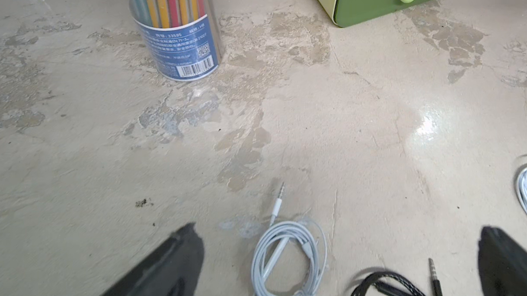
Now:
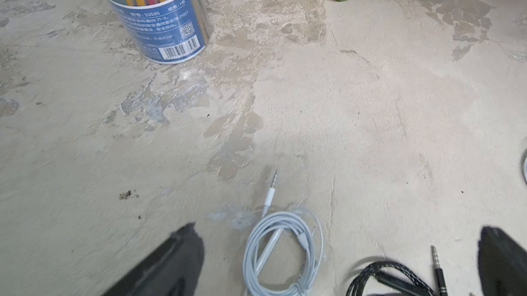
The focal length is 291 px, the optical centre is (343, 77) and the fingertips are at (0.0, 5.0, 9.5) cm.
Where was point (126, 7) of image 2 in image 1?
[152, 29]
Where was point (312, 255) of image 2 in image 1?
[316, 264]
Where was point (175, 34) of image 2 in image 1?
[192, 54]
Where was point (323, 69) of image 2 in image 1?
[327, 89]
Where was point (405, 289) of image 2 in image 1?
out of view
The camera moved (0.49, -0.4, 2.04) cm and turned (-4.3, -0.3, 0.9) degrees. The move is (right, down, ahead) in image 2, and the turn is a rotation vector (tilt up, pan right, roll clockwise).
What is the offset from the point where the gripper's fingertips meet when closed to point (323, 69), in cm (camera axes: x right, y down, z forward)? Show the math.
Match in image 1: (327, 89)
Lens distortion: small
Corrected for the turn = (327, 89) rotated by (4.3, 0.3, -0.9) degrees = (329, 67)
Parallax in x = 329 − 323 = 6 px, too small to triangulate
Estimated depth ≈ 29.4 cm
Right of the camera = (x − centre x) × depth ÷ focal length = (323 − 343) × 29.4 ÷ 291 = -2.0 cm
Down from the camera = (y − centre y) × depth ÷ focal length = (69 − 77) × 29.4 ÷ 291 = -0.8 cm
Offset = (right, down, depth) − fingertips = (-2.0, -0.8, 29.4) − (0.0, 5.0, 9.5) = (-2.0, -5.8, 19.9) cm
Between the fingers? no
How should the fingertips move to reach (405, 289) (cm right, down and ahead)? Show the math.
Match in image 1: out of view, so can't triangulate
Estimated depth ≈ 20.0 cm
Right of the camera ≈ 4.3 cm
Down from the camera ≈ 13.7 cm
Offset = (right, down, depth) − fingertips = (4.3, 13.7, 20.0) − (0.0, 5.0, 9.5) = (4.3, 8.7, 10.5) cm
Between the fingers? no
